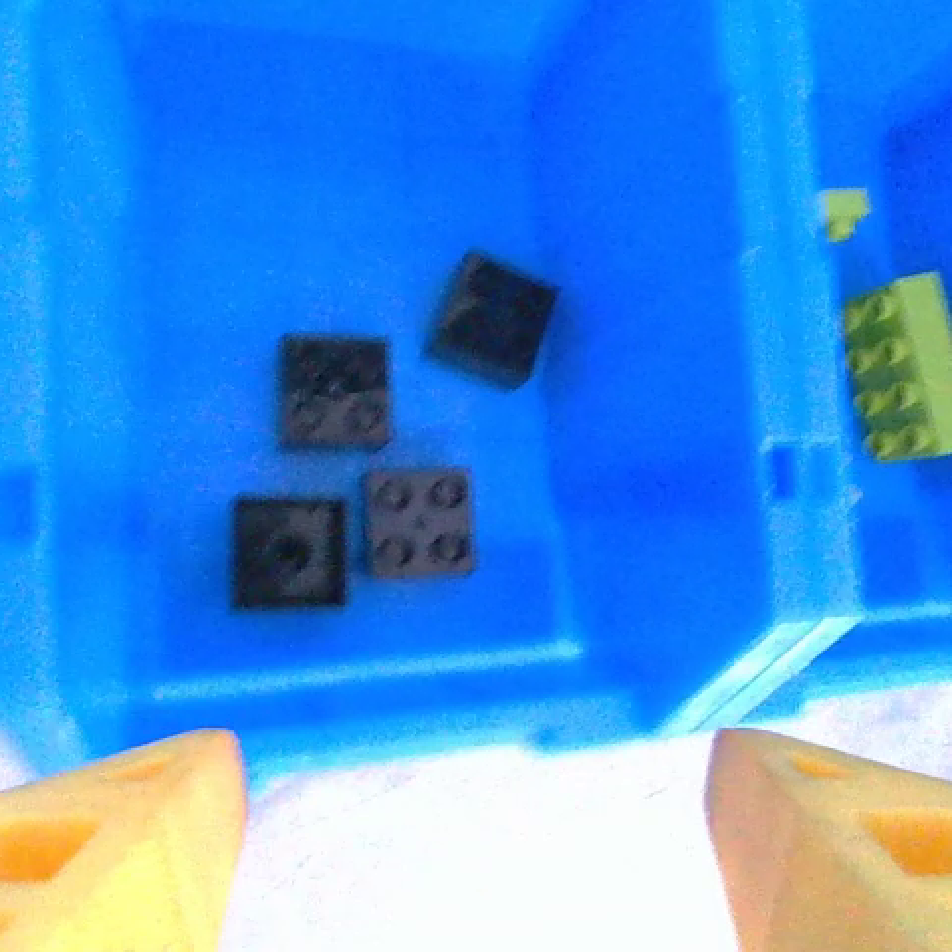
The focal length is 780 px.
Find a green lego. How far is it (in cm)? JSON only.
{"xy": [911, 365], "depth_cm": 27.3}
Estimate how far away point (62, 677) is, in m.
0.133
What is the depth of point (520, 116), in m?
0.272
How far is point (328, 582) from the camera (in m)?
0.219
